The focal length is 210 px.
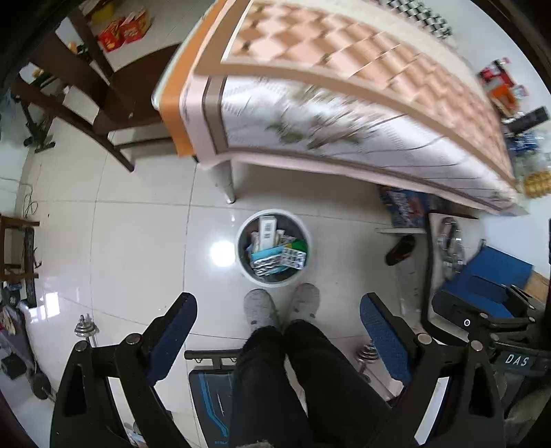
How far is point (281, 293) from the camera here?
3.038 ft

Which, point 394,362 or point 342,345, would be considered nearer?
point 394,362

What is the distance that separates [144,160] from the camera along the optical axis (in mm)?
879

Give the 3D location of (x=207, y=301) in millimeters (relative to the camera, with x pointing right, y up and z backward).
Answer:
(-311, -303, -880)

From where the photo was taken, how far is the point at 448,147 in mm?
246

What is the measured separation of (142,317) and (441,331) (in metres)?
1.252

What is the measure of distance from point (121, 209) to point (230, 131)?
0.930 metres

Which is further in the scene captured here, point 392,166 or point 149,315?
point 149,315

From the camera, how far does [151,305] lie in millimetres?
838

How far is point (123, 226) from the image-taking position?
0.845 m

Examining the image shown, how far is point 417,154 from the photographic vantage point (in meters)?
0.256

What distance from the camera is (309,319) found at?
846 mm

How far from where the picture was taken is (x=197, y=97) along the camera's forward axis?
19.9 cm

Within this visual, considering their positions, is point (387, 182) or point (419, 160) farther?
point (387, 182)

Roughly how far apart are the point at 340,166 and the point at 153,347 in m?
0.349

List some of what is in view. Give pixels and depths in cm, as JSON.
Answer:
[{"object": "barcode", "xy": [268, 232], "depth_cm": 66.8}, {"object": "crumpled silver foil wrapper", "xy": [267, 267], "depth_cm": 68.8}, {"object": "round white trash bin", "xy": [243, 262], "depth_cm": 67.7}, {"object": "teal-and-green packet", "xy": [276, 252], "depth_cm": 67.6}]

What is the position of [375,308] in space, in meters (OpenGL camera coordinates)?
(0.051, -0.038, -0.095)

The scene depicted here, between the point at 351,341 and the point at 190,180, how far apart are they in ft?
3.743
